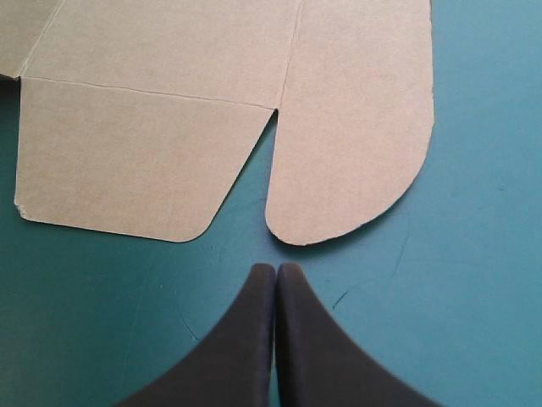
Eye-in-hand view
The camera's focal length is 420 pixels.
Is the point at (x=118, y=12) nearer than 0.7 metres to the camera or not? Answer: yep
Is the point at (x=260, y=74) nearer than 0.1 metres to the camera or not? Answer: nope
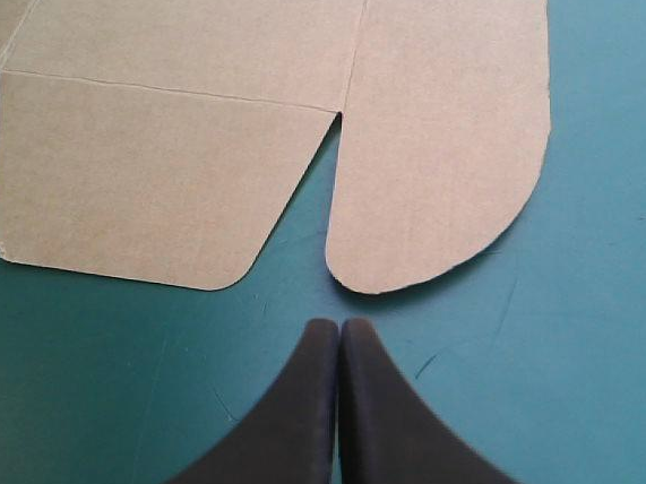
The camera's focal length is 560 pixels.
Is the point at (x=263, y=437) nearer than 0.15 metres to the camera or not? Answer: yep
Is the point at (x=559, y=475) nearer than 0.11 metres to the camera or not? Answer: nope
